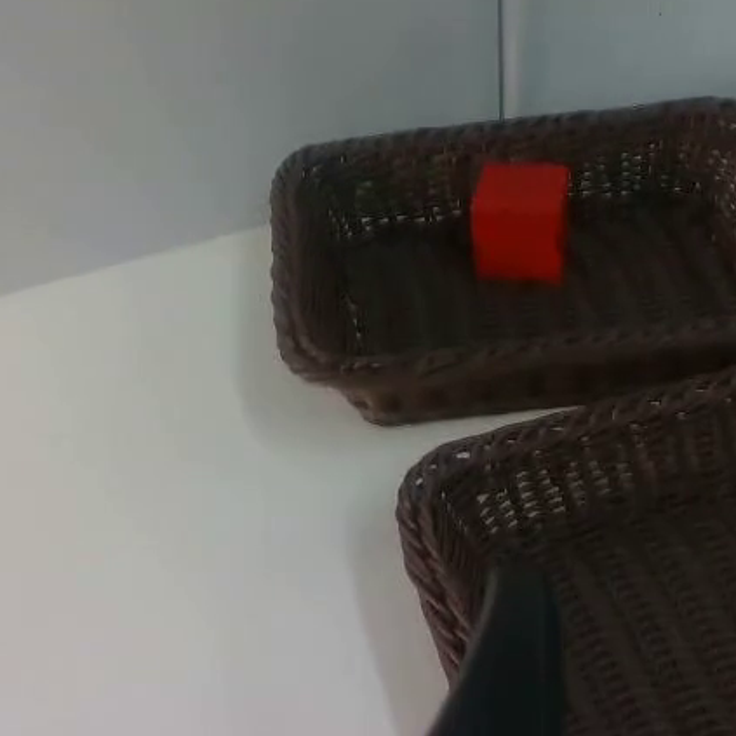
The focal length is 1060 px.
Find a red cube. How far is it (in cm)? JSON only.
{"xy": [517, 216], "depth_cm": 57.7}
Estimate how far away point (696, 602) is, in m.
0.47
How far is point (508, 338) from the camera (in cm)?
57.7
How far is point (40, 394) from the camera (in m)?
0.59
